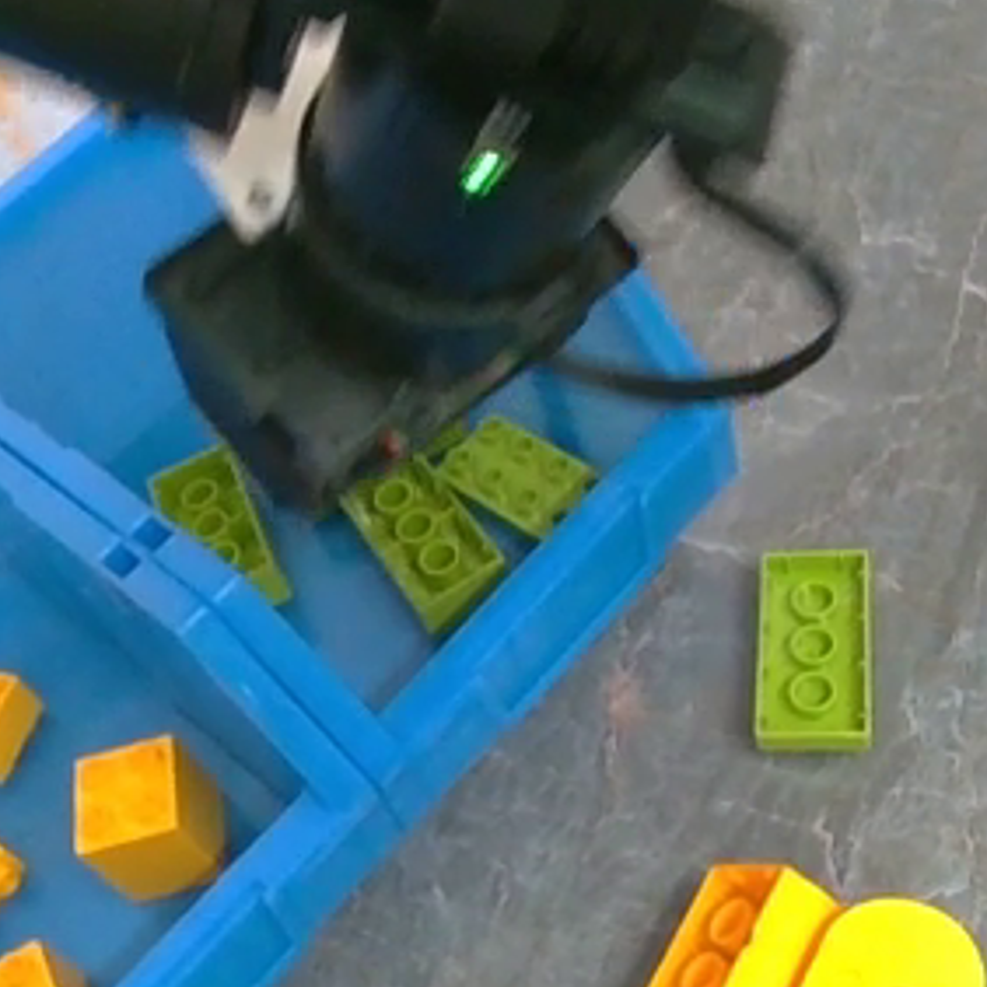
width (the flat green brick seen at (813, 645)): 32 mm
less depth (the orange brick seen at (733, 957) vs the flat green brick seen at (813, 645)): the orange brick
